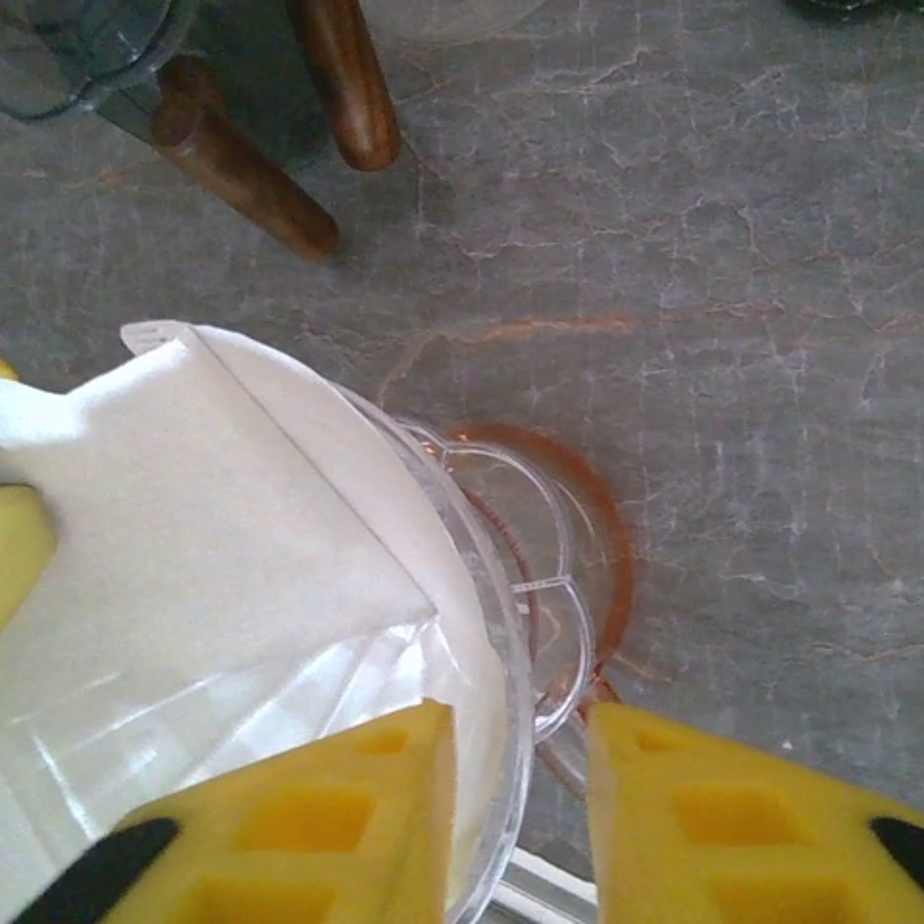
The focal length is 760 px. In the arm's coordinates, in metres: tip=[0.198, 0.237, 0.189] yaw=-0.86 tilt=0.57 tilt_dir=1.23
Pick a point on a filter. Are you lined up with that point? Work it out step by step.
Filter: pixel (185, 559)
Where the gripper would land: (540, 719)
Error right in the picture ≈ -0.067 m
Error up in the picture ≈ 0.018 m
Picture right, in the arm's axes = (cos(yaw), sin(yaw)) = (cos(-0.86), sin(-0.86)) = (0.652, -0.758)
Picture up, in the arm's axes = (-sin(yaw), cos(yaw)) = (0.758, 0.652)
Move = error right × picture right + error up × picture up = -0.067 × (0.652, -0.758) + 0.018 × (0.758, 0.652) = (-0.030, 0.063) m
New position = tip + move = (0.198, 0.237) + (-0.030, 0.063) = (0.168, 0.300) m
Length of the move = √((-0.030)² + 0.063²) = 0.070 m
Lined up (within 0.02 m)? 0.070 ≥ 0.02, so no
